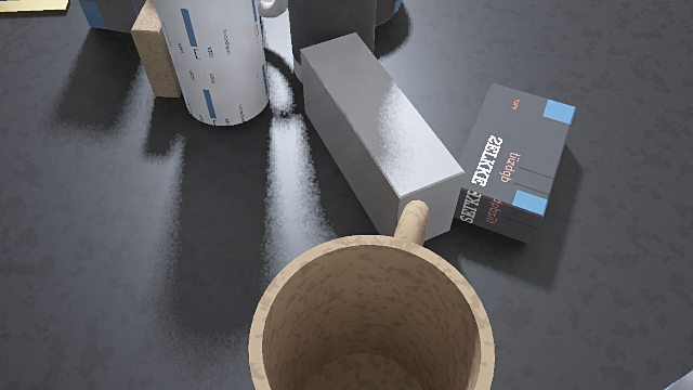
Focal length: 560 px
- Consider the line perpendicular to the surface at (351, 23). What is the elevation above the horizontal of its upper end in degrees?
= 0
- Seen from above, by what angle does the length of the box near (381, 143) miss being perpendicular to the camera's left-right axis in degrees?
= 26
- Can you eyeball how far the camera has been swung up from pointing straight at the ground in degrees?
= 36
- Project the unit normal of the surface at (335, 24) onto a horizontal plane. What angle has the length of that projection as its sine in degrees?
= 90
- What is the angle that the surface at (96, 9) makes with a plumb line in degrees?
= 0
